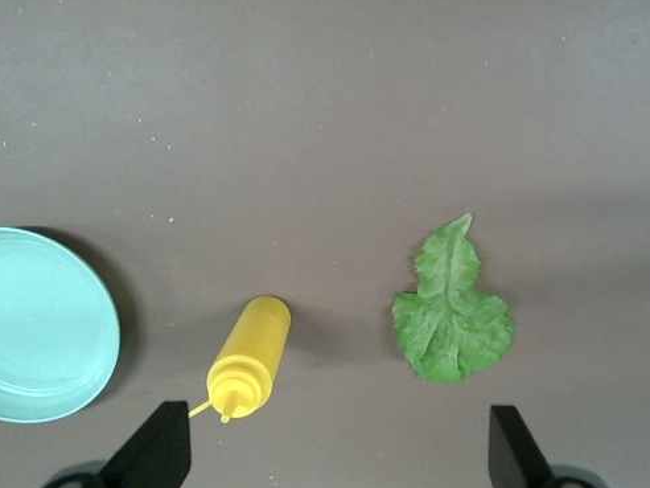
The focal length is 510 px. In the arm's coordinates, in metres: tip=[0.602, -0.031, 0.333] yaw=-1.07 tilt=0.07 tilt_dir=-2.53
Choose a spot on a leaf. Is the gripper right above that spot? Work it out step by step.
Leaf: at (452, 329)
Spot straight below the gripper: (360, 228)
Gap right in the picture: about 0.087 m
Gap up in the picture: about -0.101 m
Picture right, in the arm's axes = (cos(yaw), sin(yaw)) = (cos(-1.07), sin(-1.07)) = (0.480, -0.877)
Picture up, in the arm's axes = (-sin(yaw), cos(yaw)) = (0.877, 0.480)
Move = gap right * picture right + gap up * picture up = 0.087 * (0.480, -0.877) + (-0.101) * (0.877, 0.480) = (-0.047, -0.125) m
New position = tip + move = (0.602, -0.031) + (-0.047, -0.125) = (0.555, -0.156) m
Distance to move = sqrt((-0.047)^2 + (-0.125)^2) = 0.134 m
Lined up (within 0.02 m)? 0.134 >= 0.02, so no
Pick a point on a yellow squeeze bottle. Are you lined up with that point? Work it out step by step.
Yellow squeeze bottle: at (241, 376)
Spot straight below the gripper: (360, 228)
Gap right in the picture: about -0.085 m
Gap up in the picture: about -0.078 m
Picture right, in the arm's axes = (cos(yaw), sin(yaw)) = (cos(-1.07), sin(-1.07)) = (0.480, -0.877)
Picture up, in the arm's axes = (-sin(yaw), cos(yaw)) = (0.877, 0.480)
Move = gap right * picture right + gap up * picture up = -0.085 * (0.480, -0.877) + (-0.078) * (0.877, 0.480) = (-0.109, 0.037) m
New position = tip + move = (0.602, -0.031) + (-0.109, 0.037) = (0.493, 0.006) m
Distance to move = sqrt((-0.109)^2 + 0.037^2) = 0.115 m
Lined up (within 0.02 m)? 0.115 >= 0.02, so no
